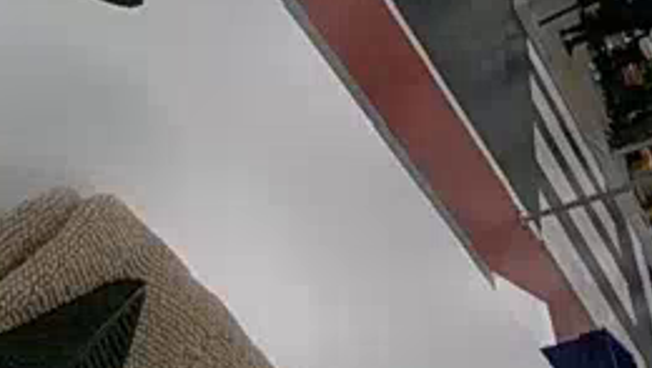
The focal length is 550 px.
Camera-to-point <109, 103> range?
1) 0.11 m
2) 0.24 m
2
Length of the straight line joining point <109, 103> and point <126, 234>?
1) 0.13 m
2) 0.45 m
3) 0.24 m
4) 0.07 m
4
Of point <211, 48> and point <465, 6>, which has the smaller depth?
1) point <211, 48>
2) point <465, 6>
1
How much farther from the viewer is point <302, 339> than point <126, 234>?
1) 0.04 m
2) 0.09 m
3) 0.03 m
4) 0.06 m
2
